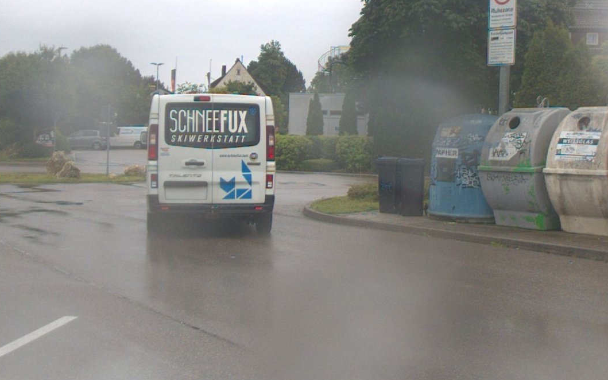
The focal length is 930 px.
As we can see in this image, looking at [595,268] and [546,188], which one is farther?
[546,188]

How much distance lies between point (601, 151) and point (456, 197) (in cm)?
279

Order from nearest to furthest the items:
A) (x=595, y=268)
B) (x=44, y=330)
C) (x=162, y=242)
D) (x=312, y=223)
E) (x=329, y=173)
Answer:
(x=44, y=330)
(x=595, y=268)
(x=162, y=242)
(x=312, y=223)
(x=329, y=173)

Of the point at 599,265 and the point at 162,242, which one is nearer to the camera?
the point at 599,265

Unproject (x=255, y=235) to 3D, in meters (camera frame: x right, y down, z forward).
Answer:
(-0.70, 0.61, 13.32)

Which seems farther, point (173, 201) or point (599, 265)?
point (173, 201)

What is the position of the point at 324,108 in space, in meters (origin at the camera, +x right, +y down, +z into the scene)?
(1.35, -5.01, 60.03)

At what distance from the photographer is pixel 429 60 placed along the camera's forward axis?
17737 mm

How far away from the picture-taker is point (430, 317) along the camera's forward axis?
24.9 ft

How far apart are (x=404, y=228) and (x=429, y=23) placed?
16.1 feet

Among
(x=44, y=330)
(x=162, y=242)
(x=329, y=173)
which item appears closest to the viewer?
(x=44, y=330)

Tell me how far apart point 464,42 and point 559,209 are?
576 centimetres

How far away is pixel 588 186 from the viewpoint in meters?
12.4

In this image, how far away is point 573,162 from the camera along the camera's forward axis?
12.5m

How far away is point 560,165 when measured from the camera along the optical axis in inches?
499

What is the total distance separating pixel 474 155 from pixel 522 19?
2561 mm

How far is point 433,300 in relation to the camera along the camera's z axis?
8.47m

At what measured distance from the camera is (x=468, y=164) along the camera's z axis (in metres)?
14.3

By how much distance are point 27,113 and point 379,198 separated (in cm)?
4095

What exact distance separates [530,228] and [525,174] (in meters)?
0.82

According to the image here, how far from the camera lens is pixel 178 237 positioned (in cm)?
1276

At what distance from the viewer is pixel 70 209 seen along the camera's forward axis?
1735cm

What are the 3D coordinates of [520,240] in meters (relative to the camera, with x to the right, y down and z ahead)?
(2.82, 0.63, 12.20)
